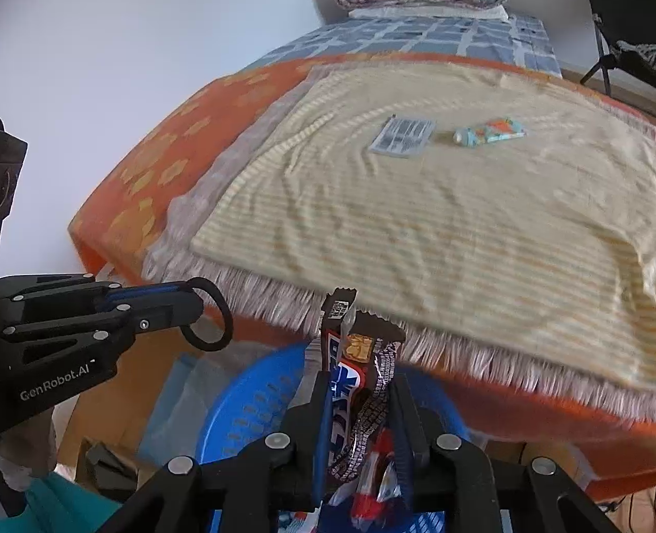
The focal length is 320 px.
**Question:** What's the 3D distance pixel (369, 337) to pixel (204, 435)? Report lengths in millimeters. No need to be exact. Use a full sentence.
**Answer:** Between pixel (369, 337) and pixel (204, 435), the distance is 242 millimetres.

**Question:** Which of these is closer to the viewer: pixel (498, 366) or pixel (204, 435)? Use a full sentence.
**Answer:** When pixel (498, 366) and pixel (204, 435) are compared by distance to the camera, the closer is pixel (498, 366).

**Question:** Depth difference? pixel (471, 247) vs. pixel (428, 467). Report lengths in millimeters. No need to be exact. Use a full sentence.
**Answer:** The camera's distance to pixel (471, 247) is greater than its distance to pixel (428, 467) by 177 millimetres.

